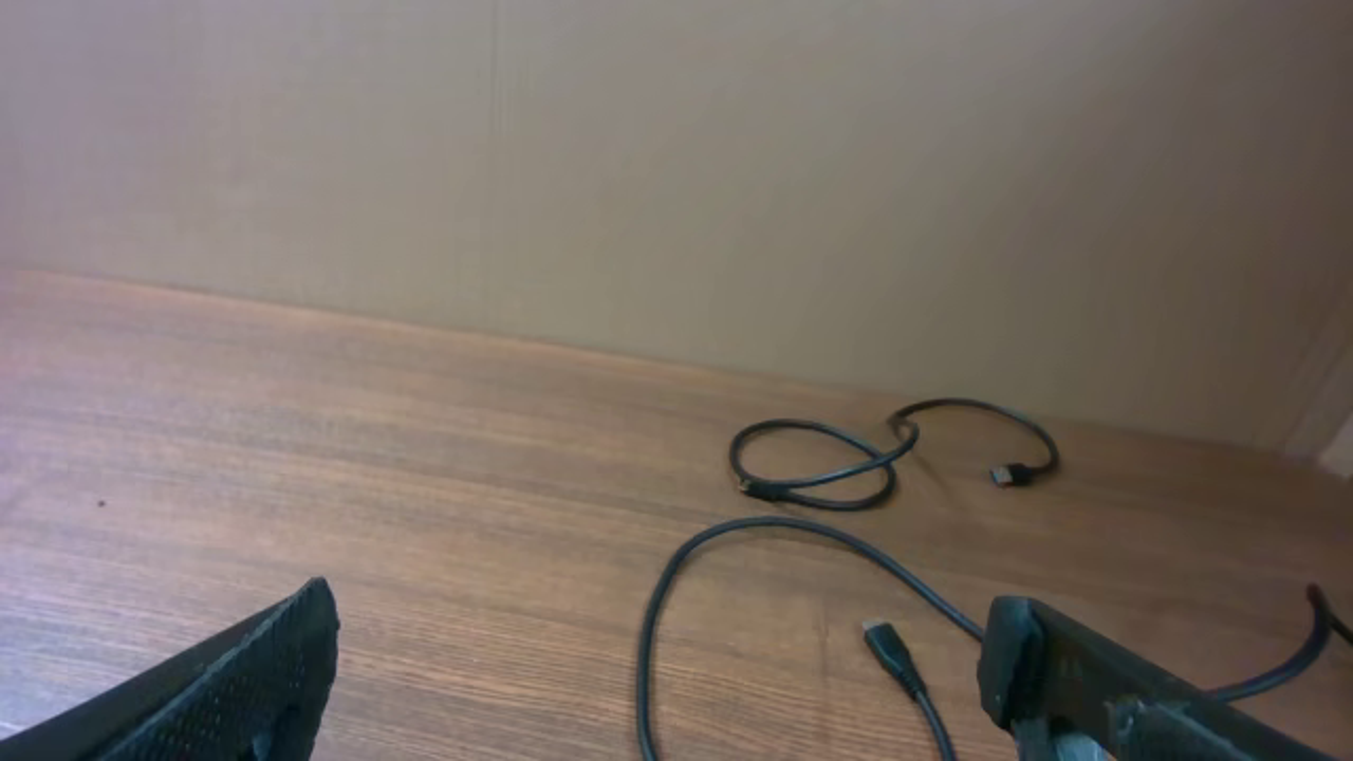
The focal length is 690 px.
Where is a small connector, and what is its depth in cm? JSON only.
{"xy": [891, 652], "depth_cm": 33.6}
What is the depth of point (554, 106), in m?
0.561
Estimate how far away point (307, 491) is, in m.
0.407
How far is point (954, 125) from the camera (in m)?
0.536
